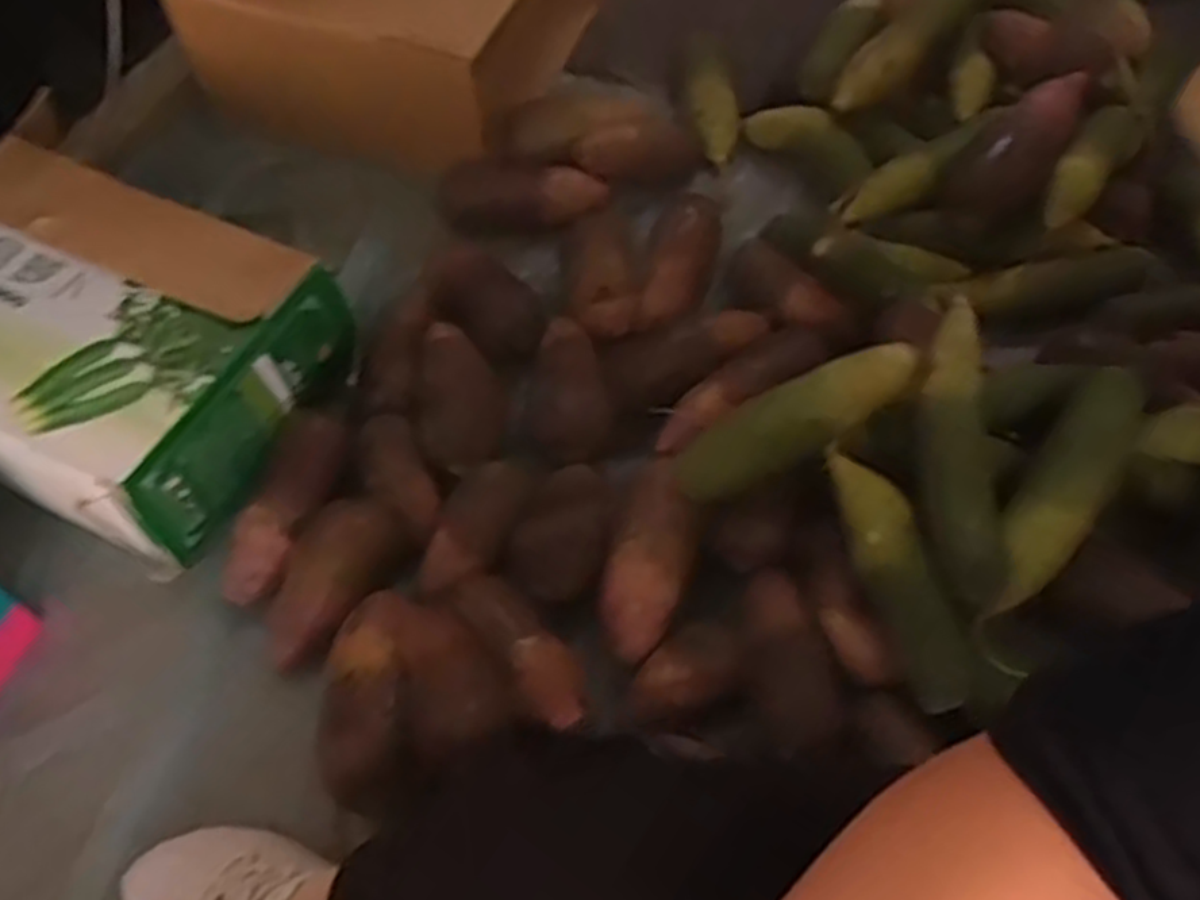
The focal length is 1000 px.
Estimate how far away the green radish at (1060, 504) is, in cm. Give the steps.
Opposite edges: (1138, 377), (995, 611)
True span ≈ 20.8 cm
Span in pixels = √((1138 - 995)² + (611 - 377)²) = 274 px
Depth = focal length × true span / span in pixels = 1000 × 20.8 / 274 = 75.9 cm
